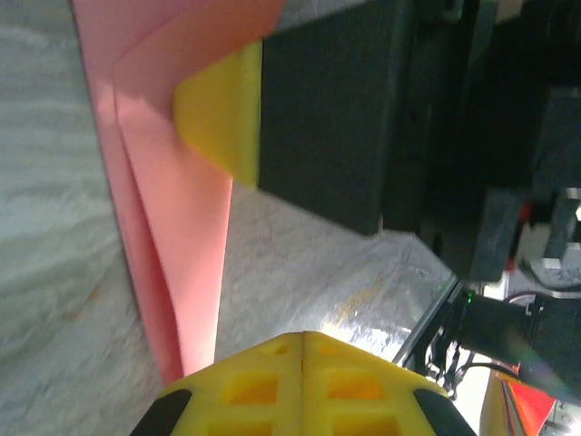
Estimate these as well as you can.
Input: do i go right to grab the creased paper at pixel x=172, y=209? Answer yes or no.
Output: No.
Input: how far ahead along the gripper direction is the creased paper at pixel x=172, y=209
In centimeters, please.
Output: 3.9
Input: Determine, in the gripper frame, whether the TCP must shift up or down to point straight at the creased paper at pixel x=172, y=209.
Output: up
